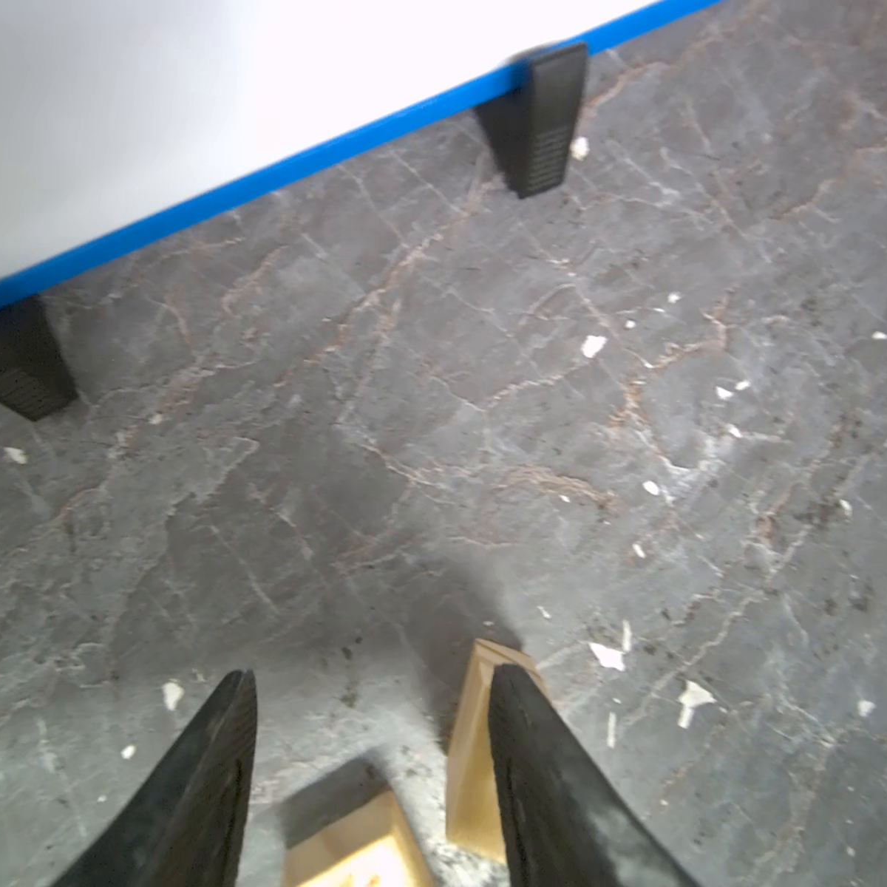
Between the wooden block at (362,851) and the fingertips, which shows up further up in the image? the fingertips
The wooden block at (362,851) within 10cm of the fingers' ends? yes
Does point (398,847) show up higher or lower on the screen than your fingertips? lower
